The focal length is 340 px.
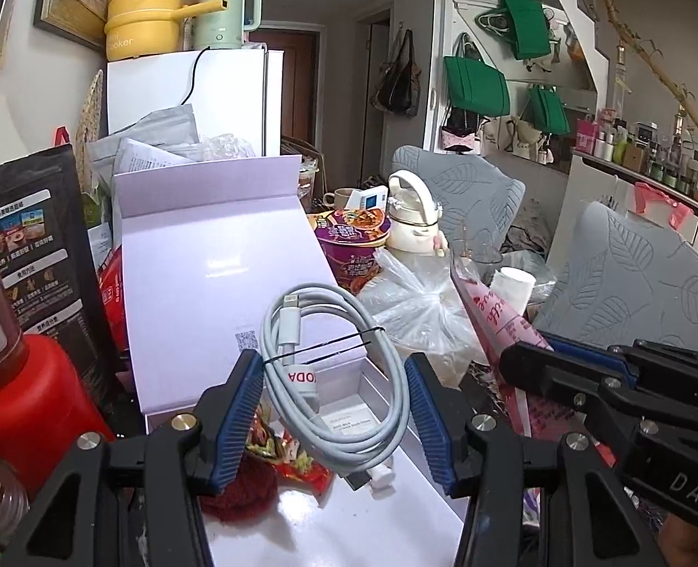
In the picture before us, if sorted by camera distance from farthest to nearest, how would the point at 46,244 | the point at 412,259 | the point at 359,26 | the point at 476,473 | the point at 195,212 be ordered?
the point at 359,26 > the point at 412,259 > the point at 195,212 > the point at 46,244 > the point at 476,473

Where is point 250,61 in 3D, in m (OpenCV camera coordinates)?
(-0.268, -0.623, 0.757)

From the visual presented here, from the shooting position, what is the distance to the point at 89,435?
61mm

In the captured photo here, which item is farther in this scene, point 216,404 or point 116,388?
point 116,388

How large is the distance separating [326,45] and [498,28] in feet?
7.160

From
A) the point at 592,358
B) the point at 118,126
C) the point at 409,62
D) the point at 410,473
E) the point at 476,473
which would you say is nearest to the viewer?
the point at 476,473

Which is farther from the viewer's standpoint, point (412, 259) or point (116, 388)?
point (412, 259)

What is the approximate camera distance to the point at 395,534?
22.0 cm

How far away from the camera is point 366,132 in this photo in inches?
115.32

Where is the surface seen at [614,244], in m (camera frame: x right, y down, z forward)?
(0.545, -0.073, 0.521)

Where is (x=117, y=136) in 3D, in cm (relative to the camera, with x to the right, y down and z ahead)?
(-36.1, -22.8, 39.3)

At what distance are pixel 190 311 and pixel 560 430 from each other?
305 mm

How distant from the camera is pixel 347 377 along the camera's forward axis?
0.335 m

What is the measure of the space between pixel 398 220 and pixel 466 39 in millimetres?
1879

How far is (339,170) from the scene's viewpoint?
11.244ft

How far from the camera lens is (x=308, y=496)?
24.6 cm

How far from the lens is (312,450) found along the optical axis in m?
0.104

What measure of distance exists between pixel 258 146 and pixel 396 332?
0.793m

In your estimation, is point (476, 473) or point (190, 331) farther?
point (190, 331)

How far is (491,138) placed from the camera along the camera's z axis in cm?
196.5

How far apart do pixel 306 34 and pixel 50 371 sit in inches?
163.30

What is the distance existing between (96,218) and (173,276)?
0.254m

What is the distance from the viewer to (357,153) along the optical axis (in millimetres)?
3100
